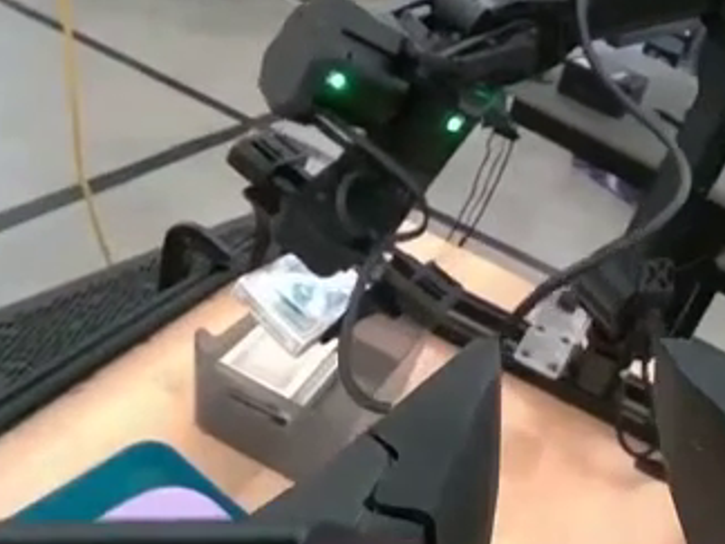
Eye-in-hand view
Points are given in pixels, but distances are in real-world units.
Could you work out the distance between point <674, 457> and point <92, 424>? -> It comes to 558 millimeters.
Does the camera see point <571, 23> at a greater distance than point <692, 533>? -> Yes.
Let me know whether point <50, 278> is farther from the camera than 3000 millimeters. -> No.
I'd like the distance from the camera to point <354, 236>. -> Somewhere near 444 millimeters.
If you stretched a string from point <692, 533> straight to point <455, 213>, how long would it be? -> Best guess: 2804 millimeters.
